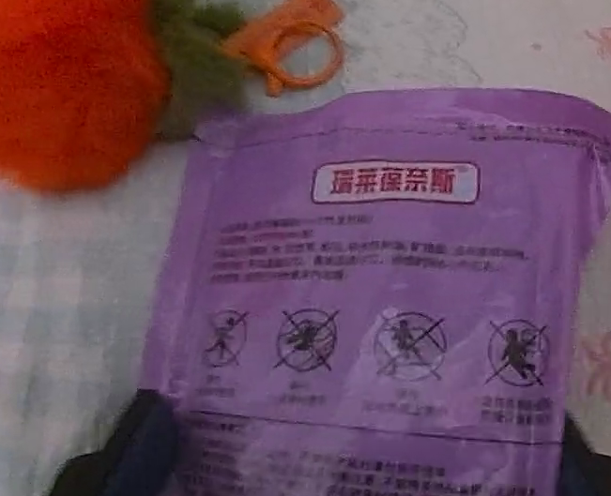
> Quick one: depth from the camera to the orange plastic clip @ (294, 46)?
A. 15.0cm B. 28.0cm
A
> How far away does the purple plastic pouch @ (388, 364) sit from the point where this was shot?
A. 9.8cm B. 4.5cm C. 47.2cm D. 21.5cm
A
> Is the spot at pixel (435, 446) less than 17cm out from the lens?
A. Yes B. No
A
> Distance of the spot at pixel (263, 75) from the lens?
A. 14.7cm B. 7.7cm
A
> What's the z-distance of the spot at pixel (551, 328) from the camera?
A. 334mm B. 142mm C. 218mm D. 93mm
D
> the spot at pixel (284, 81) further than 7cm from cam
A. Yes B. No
A
